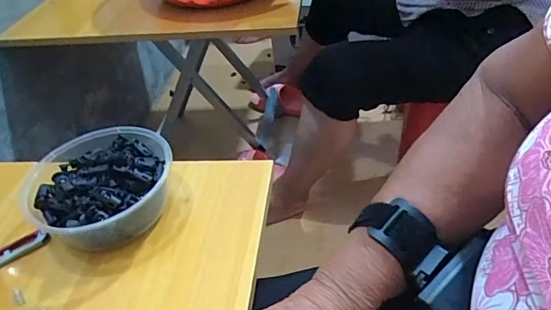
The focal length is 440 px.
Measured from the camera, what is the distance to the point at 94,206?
1.326ft

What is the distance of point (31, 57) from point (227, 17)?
51.1 cm

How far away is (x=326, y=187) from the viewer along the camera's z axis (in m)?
1.16

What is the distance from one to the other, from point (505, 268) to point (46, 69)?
3.584 feet

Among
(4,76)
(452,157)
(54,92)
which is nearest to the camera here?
(452,157)

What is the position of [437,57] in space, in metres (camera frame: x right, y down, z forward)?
(0.308, -0.185, 0.833)

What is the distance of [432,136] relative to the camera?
328 mm

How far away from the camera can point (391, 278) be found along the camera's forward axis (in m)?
0.29

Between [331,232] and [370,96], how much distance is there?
1.160 feet

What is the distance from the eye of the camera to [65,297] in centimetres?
39.7

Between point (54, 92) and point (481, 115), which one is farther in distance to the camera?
point (54, 92)

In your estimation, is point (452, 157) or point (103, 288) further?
point (103, 288)

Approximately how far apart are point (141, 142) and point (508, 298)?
1.221 ft

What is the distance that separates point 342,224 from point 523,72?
2.663 ft

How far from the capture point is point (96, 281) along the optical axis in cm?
40.4

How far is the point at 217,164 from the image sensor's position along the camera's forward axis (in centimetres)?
50.3

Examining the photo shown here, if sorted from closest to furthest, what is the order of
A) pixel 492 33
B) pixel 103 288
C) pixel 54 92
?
pixel 103 288, pixel 492 33, pixel 54 92

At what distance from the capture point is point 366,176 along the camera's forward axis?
1175mm

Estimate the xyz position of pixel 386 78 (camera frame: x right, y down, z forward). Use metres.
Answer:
(0.218, -0.150, 0.857)

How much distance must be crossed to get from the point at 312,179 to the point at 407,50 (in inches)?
12.82

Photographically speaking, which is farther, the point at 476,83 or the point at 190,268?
the point at 190,268

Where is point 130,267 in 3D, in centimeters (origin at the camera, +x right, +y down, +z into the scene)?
(-13.4, 10.4, 41.0)

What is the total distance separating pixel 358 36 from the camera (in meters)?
1.20
